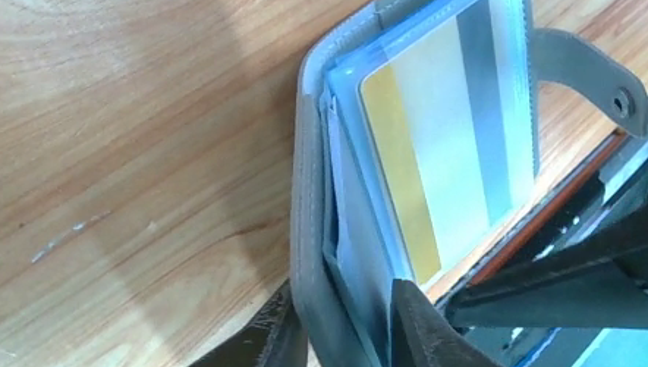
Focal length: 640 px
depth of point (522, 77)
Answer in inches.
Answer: 8.4 inches
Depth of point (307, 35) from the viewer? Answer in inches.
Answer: 6.3 inches
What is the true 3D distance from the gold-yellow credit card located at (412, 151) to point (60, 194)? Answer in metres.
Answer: 0.099 metres
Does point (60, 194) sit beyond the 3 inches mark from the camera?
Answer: Yes
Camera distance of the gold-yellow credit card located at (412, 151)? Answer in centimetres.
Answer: 18.9 centimetres
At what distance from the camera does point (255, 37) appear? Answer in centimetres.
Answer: 15.1 centimetres
